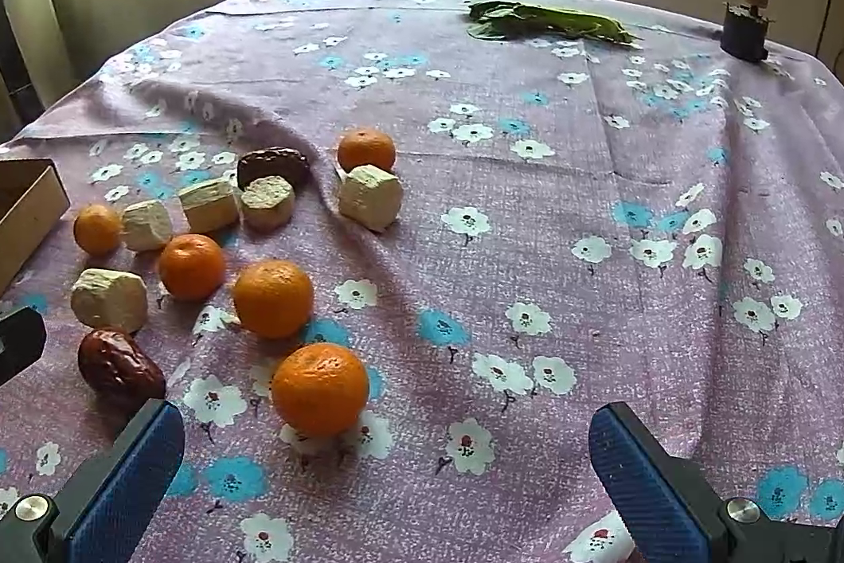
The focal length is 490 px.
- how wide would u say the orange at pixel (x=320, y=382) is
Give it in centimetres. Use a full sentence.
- The physical width of the orange at pixel (x=320, y=382) comes out to 3.5 centimetres.
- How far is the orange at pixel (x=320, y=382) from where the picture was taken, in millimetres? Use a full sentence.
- Seen from the camera, the orange at pixel (x=320, y=382) lies at a depth of 166 millimetres.
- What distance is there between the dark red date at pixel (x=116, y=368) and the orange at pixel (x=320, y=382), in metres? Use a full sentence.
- Between the dark red date at pixel (x=116, y=368) and the orange at pixel (x=320, y=382), the distance is 0.091 metres.
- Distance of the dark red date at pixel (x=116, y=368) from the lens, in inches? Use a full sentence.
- Measured from the camera, the dark red date at pixel (x=116, y=368) is 7.1 inches away.
